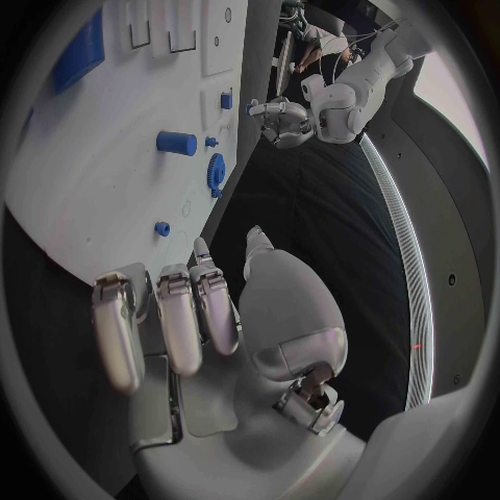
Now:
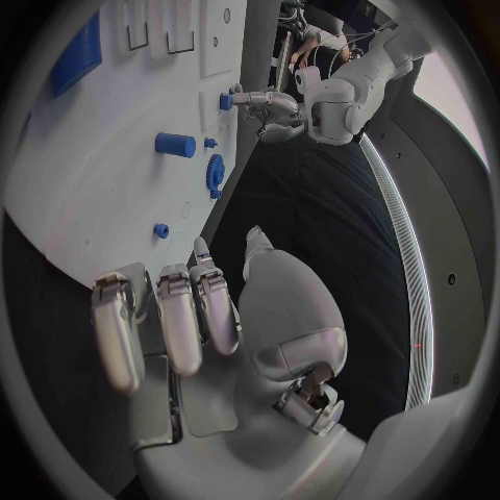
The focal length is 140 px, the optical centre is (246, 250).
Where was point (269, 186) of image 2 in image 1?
[269, 186]
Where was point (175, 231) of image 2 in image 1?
[176, 230]
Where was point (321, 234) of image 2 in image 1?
[321, 234]
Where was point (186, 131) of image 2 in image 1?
[188, 130]
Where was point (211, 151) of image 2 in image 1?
[212, 150]
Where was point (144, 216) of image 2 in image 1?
[145, 214]
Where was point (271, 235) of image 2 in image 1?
[271, 235]
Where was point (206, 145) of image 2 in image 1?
[207, 144]
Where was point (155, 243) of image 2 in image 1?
[156, 241]
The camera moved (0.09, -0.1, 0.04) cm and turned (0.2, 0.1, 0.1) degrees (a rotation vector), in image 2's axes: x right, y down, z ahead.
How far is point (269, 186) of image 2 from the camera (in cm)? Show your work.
In image 1: (269, 186)
Lens distortion: too large to triangulate
Estimated depth ≈ 94.5 cm
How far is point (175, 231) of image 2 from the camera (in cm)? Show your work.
In image 1: (176, 230)
Lens distortion: too large to triangulate
Estimated depth ≈ 19.9 cm
